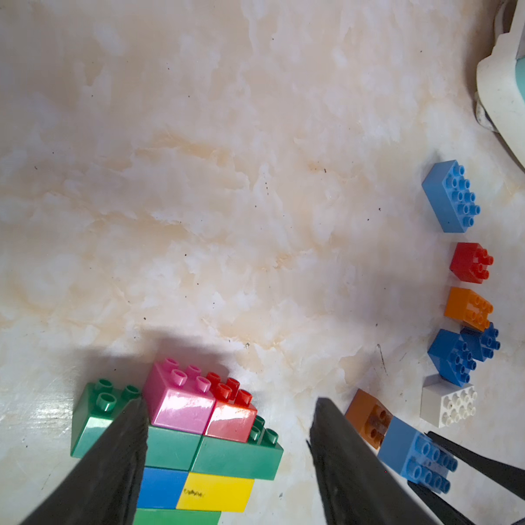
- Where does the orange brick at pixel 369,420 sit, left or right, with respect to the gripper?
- right
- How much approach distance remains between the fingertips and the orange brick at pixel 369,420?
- 99 mm
